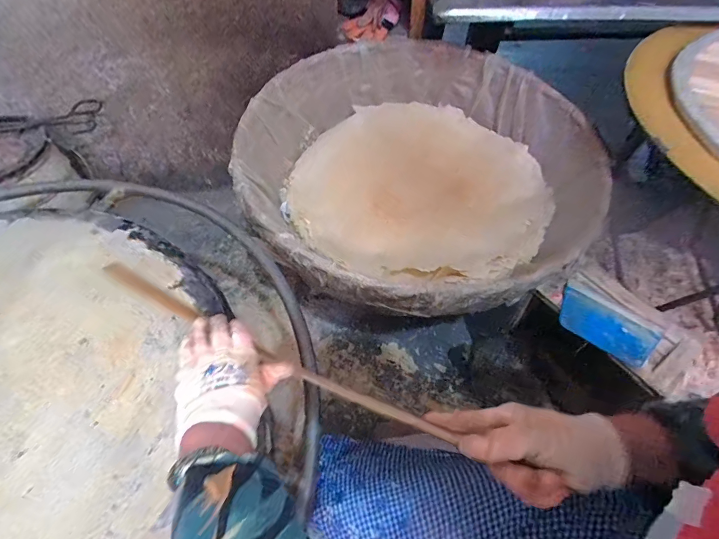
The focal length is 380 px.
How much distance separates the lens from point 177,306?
0.50 meters

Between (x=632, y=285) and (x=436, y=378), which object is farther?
(x=632, y=285)

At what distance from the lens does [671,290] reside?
1.08 m

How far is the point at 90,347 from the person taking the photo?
461 millimetres

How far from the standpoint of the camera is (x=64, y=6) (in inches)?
36.87

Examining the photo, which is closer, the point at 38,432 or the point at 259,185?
the point at 38,432

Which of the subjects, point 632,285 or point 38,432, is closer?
point 38,432

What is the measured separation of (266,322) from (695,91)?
103.0cm

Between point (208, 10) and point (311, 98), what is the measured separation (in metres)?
0.32

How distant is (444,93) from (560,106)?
1.106ft

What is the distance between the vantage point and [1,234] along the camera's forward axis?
56.4 cm

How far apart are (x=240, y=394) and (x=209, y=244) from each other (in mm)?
935

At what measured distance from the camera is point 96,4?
36.95 inches

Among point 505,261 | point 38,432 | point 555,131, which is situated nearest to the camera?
point 38,432

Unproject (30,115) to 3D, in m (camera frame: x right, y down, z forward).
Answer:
(-0.969, -0.455, 1.133)

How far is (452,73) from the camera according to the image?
1033 millimetres

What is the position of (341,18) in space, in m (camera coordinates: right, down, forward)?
(-0.048, -0.658, 1.010)

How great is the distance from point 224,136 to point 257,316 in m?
0.60

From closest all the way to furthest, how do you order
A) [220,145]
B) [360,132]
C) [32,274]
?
[32,274], [360,132], [220,145]

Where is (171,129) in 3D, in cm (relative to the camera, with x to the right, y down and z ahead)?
(-59.1, -44.1, 121.2)

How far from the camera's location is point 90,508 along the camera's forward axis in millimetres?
368

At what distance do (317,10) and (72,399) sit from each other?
100.9cm

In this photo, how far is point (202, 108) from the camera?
116.9 centimetres
